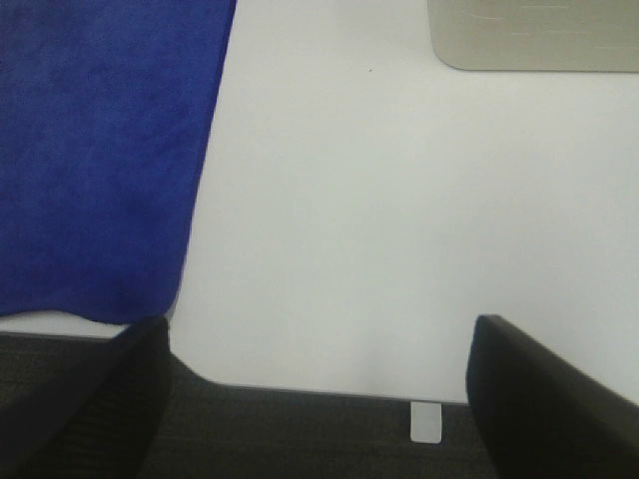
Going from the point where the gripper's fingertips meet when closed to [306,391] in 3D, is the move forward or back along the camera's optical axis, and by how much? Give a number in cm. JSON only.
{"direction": "forward", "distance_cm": 22.1}

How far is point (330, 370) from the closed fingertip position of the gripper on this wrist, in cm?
23.5

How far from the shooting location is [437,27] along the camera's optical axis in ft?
1.434

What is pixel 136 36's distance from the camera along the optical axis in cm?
47.4

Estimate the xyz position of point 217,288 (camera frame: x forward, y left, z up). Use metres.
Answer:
(0.370, 0.076, -0.049)

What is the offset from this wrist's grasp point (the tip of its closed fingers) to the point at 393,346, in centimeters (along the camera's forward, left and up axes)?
(22.9, -5.2, -5.6)

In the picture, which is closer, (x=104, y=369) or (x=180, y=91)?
(x=104, y=369)

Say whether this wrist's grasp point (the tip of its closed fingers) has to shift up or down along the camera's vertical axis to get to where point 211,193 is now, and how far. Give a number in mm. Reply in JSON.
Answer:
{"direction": "up", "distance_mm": 55}

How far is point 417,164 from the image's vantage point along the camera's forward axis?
0.415 metres

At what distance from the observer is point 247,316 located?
361 millimetres

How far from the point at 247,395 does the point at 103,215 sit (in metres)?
0.179

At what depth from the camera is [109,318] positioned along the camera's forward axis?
1.170 feet

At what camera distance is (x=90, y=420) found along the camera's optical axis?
0.265ft

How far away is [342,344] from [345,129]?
0.185m

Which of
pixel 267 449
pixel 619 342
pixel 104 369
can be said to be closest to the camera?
pixel 104 369

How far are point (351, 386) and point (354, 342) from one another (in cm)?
2.9

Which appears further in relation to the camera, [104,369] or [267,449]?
[267,449]

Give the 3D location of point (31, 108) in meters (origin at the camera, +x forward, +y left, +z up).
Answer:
(0.440, 0.251, 0.100)

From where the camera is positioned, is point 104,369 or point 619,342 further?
point 619,342

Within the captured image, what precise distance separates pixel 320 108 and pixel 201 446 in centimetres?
87.1

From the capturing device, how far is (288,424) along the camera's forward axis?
106.2 cm

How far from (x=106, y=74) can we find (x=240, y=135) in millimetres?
140

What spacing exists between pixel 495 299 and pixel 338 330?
0.380 ft

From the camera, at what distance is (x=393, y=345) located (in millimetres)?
350

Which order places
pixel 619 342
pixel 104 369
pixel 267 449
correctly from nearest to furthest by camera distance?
pixel 104 369
pixel 619 342
pixel 267 449

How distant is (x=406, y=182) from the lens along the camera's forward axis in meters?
0.407

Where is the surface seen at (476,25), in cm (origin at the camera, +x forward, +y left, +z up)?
(40.3, -12.6, 15.8)
